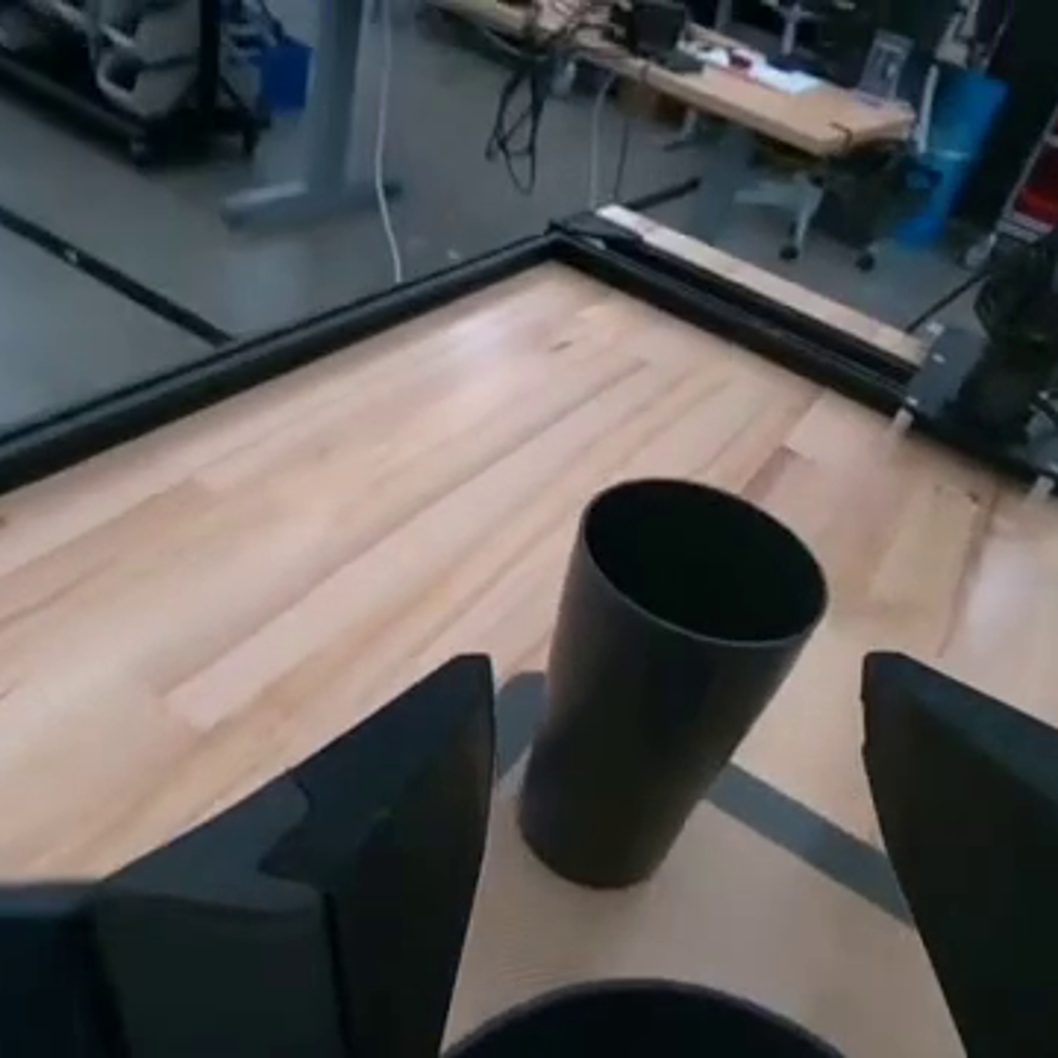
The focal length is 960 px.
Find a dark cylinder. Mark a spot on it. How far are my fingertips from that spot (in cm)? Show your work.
Where the fingertips would meet: at (686, 704), depth ~ 11.0 cm
Dark cylinder: at (621, 736), depth ~ 28.3 cm
Forward = object depth - fingertip depth = 28.3 - 11.0 = 17.3 cm
Right of the fingertips ~ -0.3 cm
Down from the fingertips ~ 4.0 cm
Total distance = sqrt(forward**2 + right**2 + down**2) = sqrt(17.3**2 + (-0.3)**2 + 4.0**2) = 17.8 cm
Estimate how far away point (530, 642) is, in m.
0.42
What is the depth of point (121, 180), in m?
2.70
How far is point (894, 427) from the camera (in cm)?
70.2
